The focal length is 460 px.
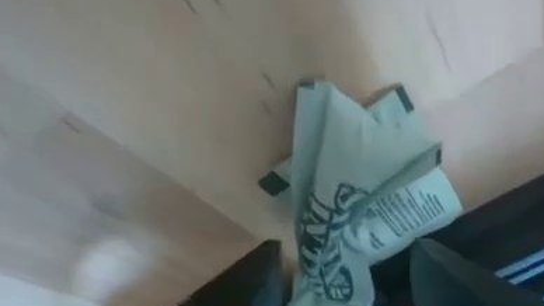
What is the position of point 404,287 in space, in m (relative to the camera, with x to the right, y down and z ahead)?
(0.039, 0.040, 0.131)

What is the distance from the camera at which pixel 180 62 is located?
7.2 centimetres

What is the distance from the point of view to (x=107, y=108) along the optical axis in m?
0.075

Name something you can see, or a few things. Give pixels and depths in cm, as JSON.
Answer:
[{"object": "crumpled packet", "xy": [354, 204], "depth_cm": 9.9}]

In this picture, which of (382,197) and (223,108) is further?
(382,197)

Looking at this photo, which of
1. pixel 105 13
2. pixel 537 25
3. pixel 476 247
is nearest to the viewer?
pixel 105 13

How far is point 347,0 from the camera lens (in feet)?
0.232

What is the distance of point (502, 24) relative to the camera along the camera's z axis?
82mm

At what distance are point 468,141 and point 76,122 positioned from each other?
84 millimetres

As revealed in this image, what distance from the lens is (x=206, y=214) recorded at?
0.102m

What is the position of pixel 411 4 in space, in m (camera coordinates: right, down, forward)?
(0.023, -0.024, 0.074)

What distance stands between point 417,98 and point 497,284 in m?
0.038

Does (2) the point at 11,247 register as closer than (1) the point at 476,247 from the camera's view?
Yes

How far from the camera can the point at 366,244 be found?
12.0 cm

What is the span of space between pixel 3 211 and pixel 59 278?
0.089 feet

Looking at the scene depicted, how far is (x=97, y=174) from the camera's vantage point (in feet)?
0.279

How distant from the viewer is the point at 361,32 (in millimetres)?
76
